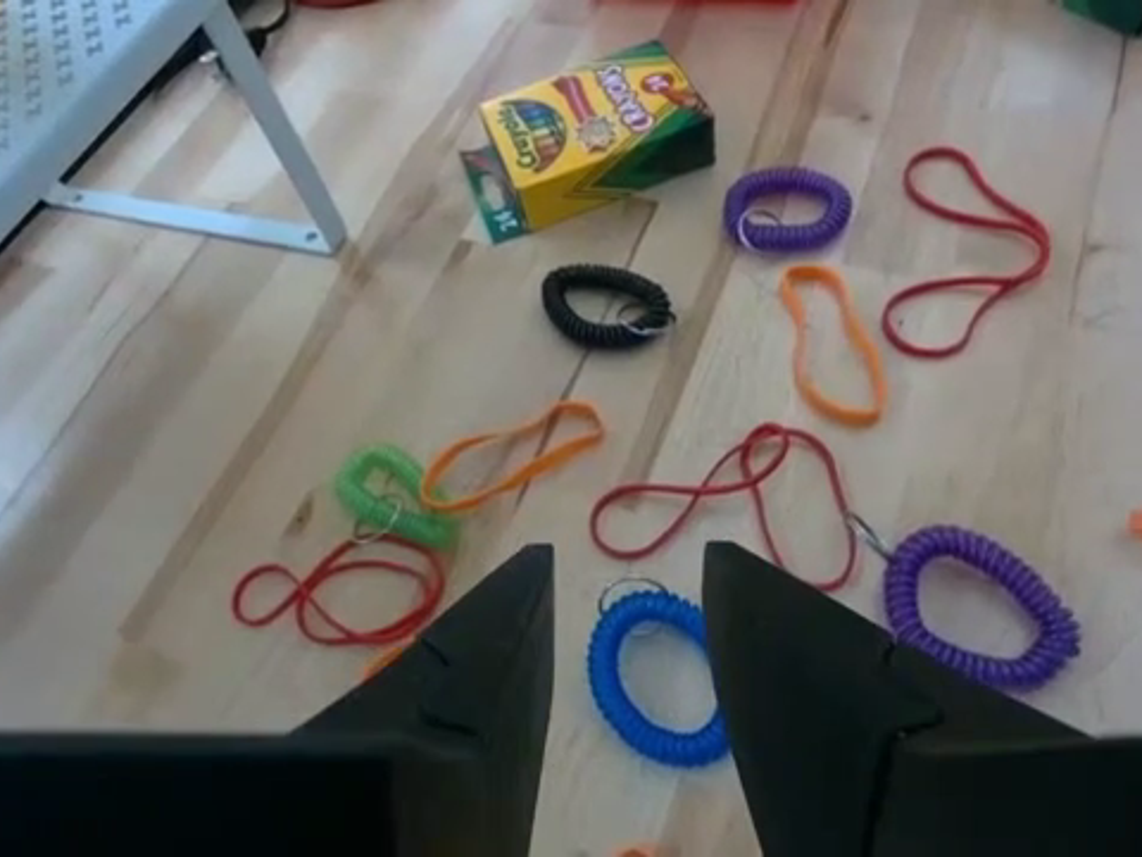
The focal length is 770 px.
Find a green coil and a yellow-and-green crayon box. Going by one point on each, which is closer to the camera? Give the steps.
Green coil: at (393, 515), depth ~ 29.5 cm
Yellow-and-green crayon box: at (598, 132), depth ~ 35.6 cm
Comparison: 29.5 < 35.6
Closer: green coil
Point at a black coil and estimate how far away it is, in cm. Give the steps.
Pixel: (579, 277)
Edges: (543, 307), (669, 307)
Size in the image = 669 - 543 = 126 px
True size ~ 5.4 cm
Distance = focal length * true size / size in the image = 770 * 5.4 / 126 = 33.0 cm
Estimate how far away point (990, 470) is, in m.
0.27
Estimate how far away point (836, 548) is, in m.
0.26
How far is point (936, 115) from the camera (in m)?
0.36
